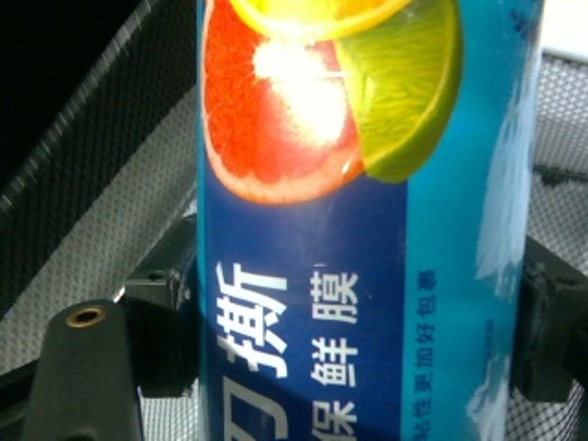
Camera-to-tube @ (351, 228) range? (Unit: millimetres) Number only.
Answer: 54
Next: depth of pixel (585, 234) minus depth of pixel (247, 353). (Unit: millimetres) Number only.
Answer: 136
Give the depth of pixel (519, 160) relative to the camera. (Unit: millimetres) Number only.
Answer: 60
Tell me how far it is between pixel (519, 160) and the tube @ (351, 228). (Unit: millimetres) Number only.
Answer: 29
As seen in the photo, which lies farther from the camera: pixel (261, 81) or pixel (166, 265)?
Answer: pixel (166, 265)
How far would I have to move to get from pixel (155, 366) to pixel (471, 423) in a straight line? (Unit: millimetres) Number only.
Answer: 55
depth of pixel (155, 366)
(Unit: millimetres) Number only.
Answer: 73
